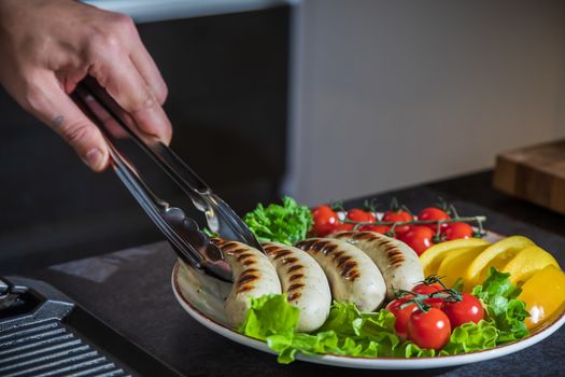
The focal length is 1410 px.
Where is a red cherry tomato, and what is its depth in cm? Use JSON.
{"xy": [428, 329], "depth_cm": 91.7}
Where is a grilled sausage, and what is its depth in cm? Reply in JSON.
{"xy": [387, 259], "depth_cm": 100.6}
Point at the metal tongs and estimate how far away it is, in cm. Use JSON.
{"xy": [179, 173], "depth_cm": 102.2}
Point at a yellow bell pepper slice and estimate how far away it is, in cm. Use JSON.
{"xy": [445, 251], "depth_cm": 107.7}
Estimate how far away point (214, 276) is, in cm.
99.2
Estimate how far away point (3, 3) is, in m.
1.123
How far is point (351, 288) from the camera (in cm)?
97.1
